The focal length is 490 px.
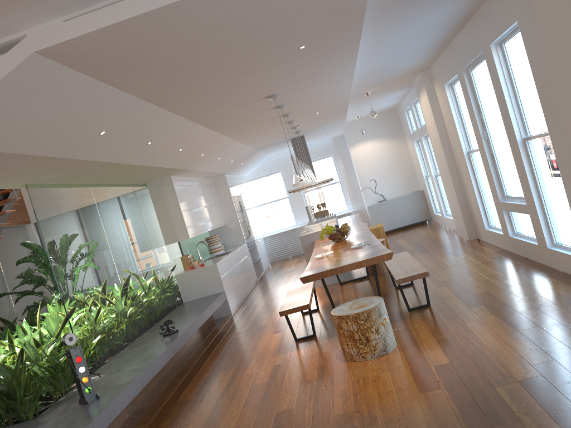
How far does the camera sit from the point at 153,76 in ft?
11.3

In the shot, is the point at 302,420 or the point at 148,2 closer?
the point at 148,2

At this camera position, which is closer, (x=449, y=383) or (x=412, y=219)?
(x=449, y=383)

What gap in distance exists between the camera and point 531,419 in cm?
254

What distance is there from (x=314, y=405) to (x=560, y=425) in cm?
157

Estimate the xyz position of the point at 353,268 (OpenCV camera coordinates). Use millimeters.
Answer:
(622, 499, 4539)

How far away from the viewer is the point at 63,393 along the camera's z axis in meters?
4.25

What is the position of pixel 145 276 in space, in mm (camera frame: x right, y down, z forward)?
(-1842, 820, 6519)

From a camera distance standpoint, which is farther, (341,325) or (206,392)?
(206,392)

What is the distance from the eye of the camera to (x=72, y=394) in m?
4.20

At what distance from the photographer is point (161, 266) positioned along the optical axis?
282 inches

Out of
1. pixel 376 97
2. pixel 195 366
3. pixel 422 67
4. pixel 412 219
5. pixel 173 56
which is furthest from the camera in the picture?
pixel 412 219

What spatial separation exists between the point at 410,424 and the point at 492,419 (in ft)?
1.47

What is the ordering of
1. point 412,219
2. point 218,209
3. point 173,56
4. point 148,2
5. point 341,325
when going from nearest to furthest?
point 148,2 < point 173,56 < point 341,325 < point 218,209 < point 412,219

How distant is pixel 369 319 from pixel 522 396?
54.4 inches

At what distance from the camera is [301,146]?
9.63 m

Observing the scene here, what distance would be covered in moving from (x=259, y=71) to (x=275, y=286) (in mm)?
5336

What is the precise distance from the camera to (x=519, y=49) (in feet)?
15.1

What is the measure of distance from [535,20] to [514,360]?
261cm

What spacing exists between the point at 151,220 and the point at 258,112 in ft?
8.27

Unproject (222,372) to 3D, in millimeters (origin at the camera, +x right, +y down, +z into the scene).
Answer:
(-611, 1546, 4819)

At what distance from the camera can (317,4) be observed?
3003 mm

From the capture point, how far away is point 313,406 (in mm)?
3461
